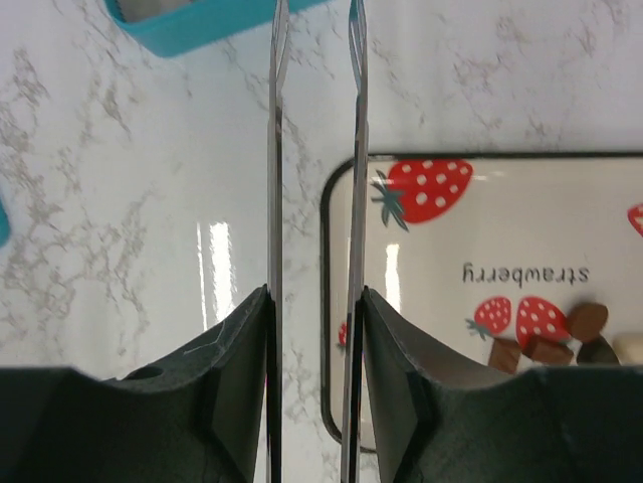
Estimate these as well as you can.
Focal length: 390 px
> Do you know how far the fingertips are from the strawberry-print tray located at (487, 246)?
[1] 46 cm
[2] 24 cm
2
